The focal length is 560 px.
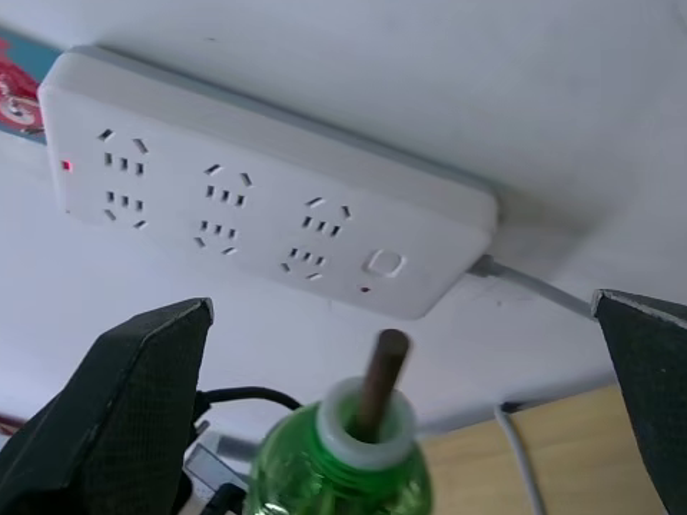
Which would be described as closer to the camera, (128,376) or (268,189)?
(128,376)

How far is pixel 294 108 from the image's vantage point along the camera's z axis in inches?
9.16

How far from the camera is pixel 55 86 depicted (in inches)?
8.47

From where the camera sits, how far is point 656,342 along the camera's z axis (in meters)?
0.083

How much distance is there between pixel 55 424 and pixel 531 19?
175 mm

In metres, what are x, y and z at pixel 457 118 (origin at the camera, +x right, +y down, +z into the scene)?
(0.045, -0.055, 0.220)

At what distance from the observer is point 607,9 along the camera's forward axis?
0.551ft

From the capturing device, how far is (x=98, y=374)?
0.231 feet

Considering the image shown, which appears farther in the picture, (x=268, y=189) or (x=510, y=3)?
(x=268, y=189)

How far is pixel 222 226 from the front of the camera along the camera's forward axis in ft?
0.881

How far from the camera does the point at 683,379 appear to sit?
76 mm

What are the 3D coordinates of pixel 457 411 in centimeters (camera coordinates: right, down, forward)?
(11.8, 15.9, 57.5)

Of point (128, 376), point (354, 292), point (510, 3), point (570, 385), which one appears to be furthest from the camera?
point (570, 385)

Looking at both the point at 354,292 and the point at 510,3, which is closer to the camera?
the point at 510,3

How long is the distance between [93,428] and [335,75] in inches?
7.04

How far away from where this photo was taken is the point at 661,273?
281 mm

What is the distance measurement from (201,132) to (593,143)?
15.5cm

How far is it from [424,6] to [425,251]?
0.371ft

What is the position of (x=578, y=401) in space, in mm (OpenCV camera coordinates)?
(181, 111, 424)

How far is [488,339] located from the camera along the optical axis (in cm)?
40.5

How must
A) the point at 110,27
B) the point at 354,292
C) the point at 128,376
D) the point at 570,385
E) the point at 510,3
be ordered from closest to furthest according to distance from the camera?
the point at 128,376 → the point at 510,3 → the point at 110,27 → the point at 354,292 → the point at 570,385

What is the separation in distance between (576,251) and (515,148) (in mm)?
82

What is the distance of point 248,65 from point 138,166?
6.7 cm
